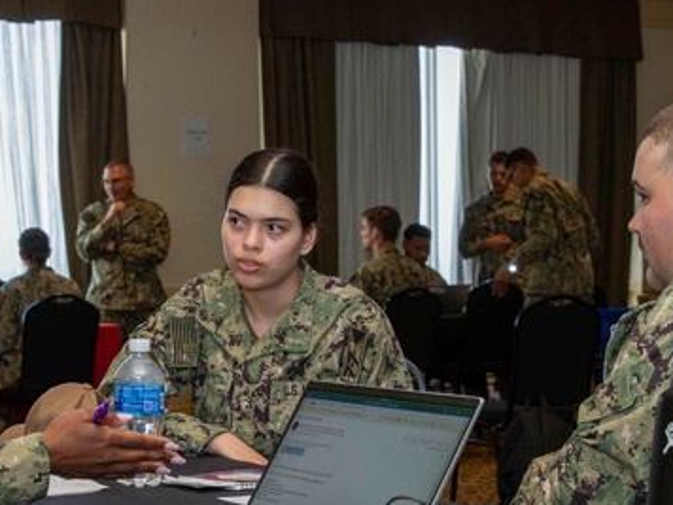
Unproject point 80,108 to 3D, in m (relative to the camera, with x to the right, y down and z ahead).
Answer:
(-1.63, -0.91, 9.94)

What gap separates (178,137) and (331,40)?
1346 mm

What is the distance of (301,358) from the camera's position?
9.74 ft

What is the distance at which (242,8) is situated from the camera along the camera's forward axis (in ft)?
34.6

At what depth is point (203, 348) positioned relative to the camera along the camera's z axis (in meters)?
3.06

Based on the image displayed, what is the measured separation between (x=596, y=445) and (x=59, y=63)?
339 inches

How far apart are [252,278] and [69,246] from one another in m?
7.23

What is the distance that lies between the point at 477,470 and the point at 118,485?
19.4 feet

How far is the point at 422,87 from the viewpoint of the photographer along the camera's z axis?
11.6 m

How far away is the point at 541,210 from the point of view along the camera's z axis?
955 cm

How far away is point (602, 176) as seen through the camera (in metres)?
12.2

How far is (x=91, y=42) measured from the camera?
9980 millimetres

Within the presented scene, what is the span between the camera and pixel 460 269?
39.0 ft

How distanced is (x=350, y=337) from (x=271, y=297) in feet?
0.57

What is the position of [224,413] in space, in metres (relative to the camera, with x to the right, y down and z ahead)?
(-0.22, 0.31, 3.03)

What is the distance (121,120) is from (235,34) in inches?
40.4

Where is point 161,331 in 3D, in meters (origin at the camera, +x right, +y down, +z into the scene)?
(-0.34, 0.16, 3.05)

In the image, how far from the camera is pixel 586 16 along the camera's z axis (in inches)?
472
